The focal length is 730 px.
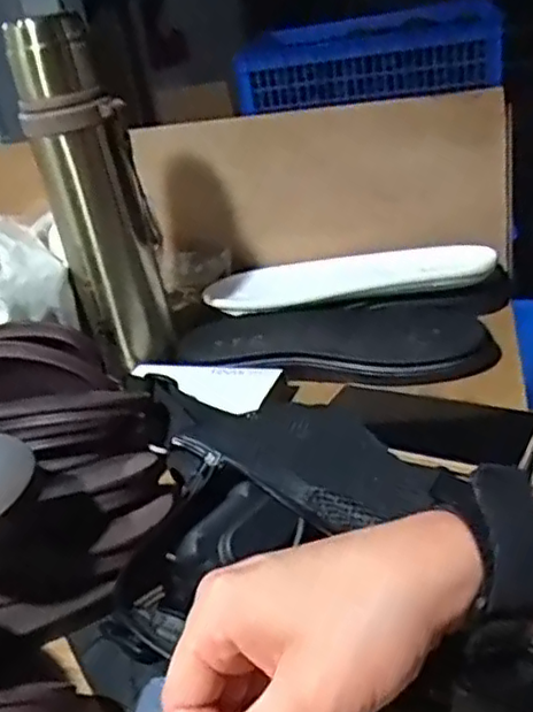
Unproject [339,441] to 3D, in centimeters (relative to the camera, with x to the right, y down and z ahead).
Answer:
(5.1, 5.9, 51.3)

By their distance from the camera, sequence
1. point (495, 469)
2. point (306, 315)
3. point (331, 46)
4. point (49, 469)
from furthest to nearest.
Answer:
point (331, 46) → point (306, 315) → point (49, 469) → point (495, 469)

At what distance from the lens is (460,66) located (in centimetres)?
208.2

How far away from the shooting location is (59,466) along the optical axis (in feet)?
1.624

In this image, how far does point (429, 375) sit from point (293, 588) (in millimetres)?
394

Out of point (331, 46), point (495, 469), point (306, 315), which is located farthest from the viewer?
point (331, 46)

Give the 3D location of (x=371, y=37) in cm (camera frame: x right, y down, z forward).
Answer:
(31.9, -96.5, 220.3)

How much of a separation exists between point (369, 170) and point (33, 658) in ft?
1.782

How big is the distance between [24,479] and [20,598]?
0.289 feet

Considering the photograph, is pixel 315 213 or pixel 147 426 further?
pixel 315 213

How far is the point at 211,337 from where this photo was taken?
2.331ft

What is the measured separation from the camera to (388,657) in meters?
0.237

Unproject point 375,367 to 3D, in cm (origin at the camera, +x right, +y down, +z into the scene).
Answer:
(9.3, 1.0, 62.5)

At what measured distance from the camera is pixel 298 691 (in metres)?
0.240

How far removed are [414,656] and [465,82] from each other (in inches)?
87.15

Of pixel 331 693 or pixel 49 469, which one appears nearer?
pixel 331 693

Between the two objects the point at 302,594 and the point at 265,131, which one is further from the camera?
the point at 265,131

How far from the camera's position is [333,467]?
505mm

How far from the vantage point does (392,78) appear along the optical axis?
2241mm

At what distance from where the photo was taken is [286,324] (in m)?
0.685

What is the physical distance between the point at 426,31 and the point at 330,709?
2.164 meters

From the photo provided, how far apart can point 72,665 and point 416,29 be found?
82.01 inches

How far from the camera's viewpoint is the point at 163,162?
0.775 meters
